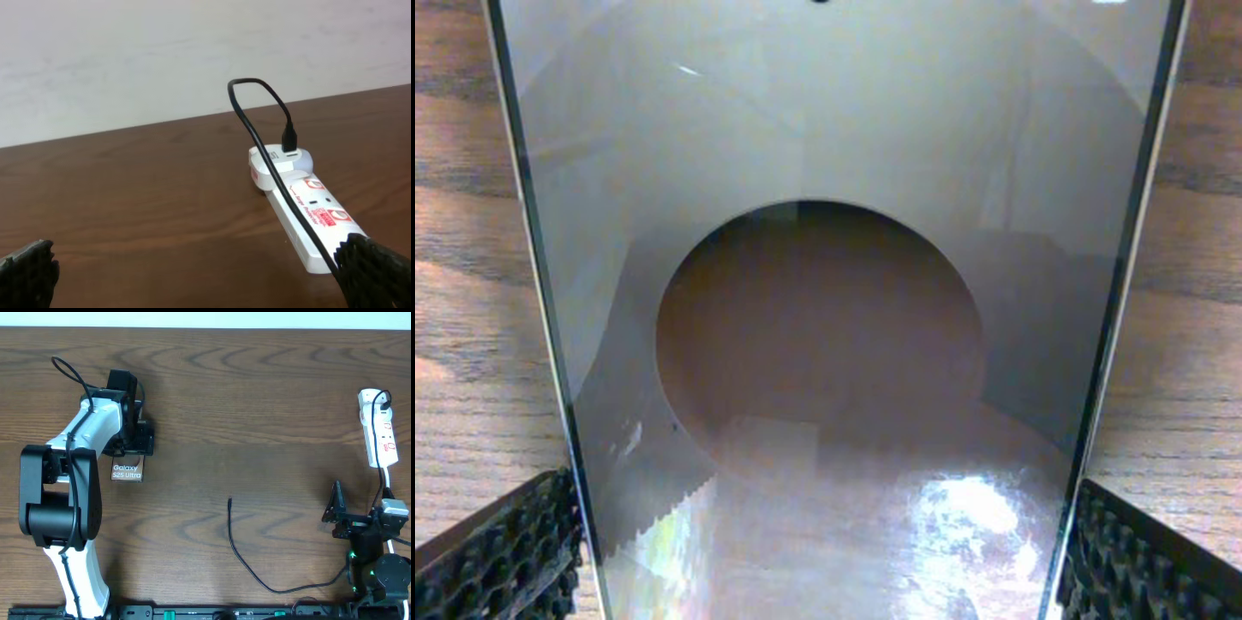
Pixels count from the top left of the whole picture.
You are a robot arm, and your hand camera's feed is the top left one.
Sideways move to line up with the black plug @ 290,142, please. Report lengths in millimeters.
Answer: right: 117
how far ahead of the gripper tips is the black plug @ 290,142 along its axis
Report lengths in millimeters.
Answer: 246
